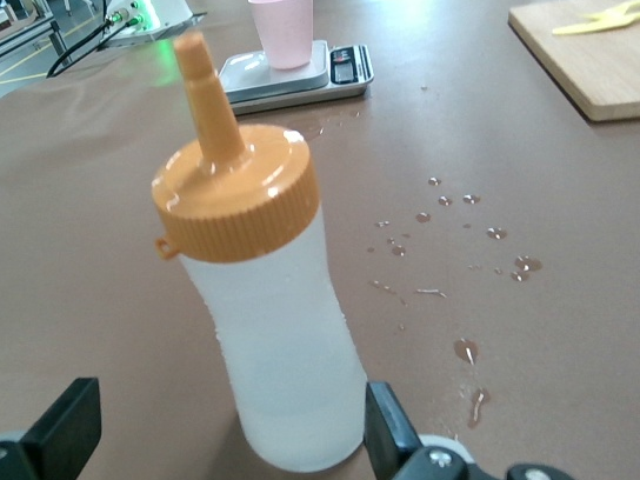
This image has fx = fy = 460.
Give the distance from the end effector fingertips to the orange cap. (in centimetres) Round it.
8 cm
